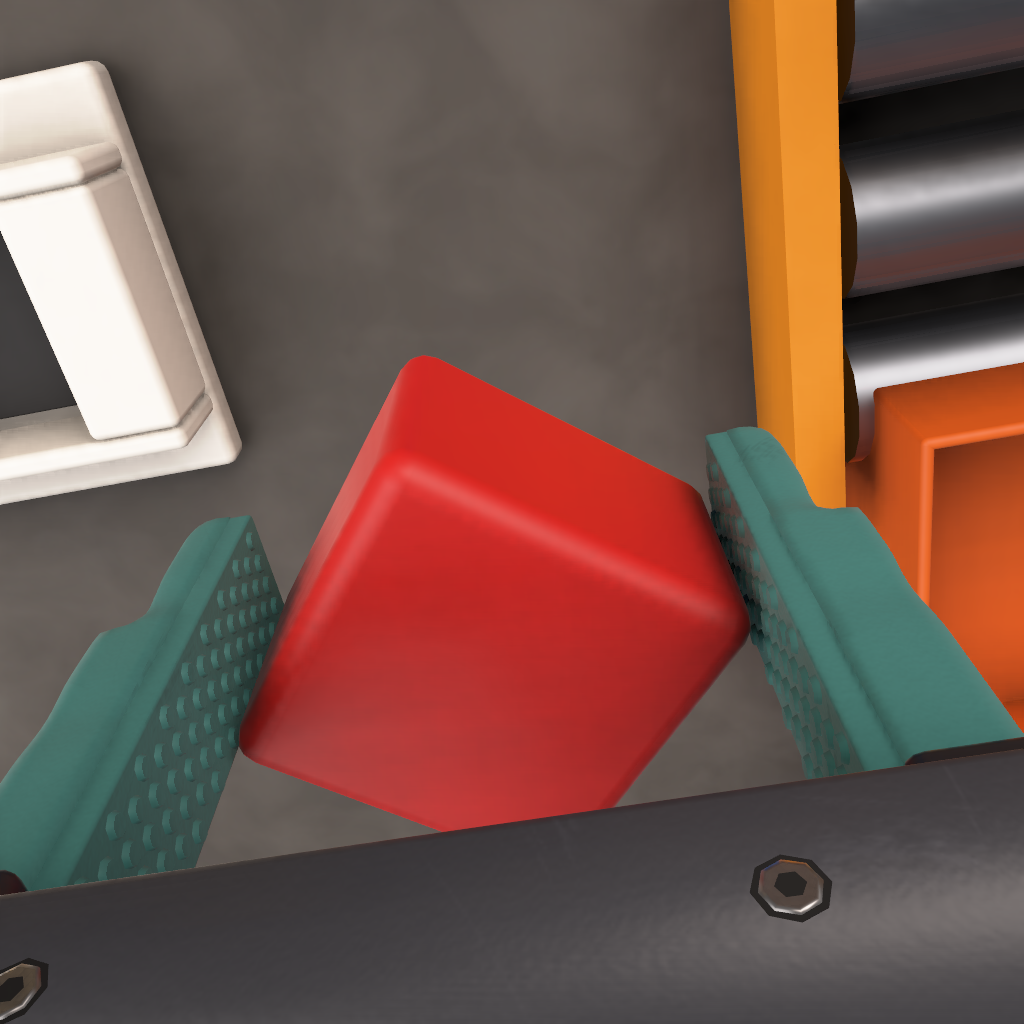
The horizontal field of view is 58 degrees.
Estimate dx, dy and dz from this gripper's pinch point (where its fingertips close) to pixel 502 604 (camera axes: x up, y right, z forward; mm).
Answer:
(-9, 3, -41)

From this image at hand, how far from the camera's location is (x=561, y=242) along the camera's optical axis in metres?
0.327

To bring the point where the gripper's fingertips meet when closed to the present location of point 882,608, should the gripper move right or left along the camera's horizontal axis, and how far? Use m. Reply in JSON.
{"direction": "right", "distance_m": 0.043}

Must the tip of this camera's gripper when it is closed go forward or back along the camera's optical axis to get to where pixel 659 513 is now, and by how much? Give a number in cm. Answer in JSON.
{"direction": "back", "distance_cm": 2.4}

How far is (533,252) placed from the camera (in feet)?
1.078

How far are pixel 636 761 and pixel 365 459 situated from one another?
5.4cm

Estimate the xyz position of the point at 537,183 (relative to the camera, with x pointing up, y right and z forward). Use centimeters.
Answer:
(11.2, 0.9, 31.7)

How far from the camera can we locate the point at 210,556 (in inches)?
5.50

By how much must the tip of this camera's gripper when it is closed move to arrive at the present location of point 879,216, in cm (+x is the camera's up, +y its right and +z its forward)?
(9.0, 11.4, 12.4)

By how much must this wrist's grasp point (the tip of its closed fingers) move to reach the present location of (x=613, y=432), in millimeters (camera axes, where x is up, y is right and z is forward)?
(33, 44, 209)

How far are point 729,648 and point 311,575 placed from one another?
5.5 cm

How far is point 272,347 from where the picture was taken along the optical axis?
0.344m

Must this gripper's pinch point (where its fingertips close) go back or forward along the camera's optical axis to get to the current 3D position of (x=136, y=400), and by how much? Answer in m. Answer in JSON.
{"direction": "forward", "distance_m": 0.148}

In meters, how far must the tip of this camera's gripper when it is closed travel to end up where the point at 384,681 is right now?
0.042

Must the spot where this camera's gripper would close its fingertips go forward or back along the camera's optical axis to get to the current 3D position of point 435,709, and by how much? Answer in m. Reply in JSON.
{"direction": "back", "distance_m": 0.033}

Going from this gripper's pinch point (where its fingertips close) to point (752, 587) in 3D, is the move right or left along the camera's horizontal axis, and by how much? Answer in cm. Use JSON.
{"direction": "right", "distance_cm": 3.5}

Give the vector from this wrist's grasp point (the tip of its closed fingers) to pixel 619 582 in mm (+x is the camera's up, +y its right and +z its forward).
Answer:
(-6, 17, -42)

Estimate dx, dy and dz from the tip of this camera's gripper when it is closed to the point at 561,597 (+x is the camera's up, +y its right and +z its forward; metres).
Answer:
(-0.008, 0.010, -0.041)

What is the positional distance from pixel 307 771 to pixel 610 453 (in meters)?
0.062

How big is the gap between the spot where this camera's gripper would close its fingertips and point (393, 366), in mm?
208
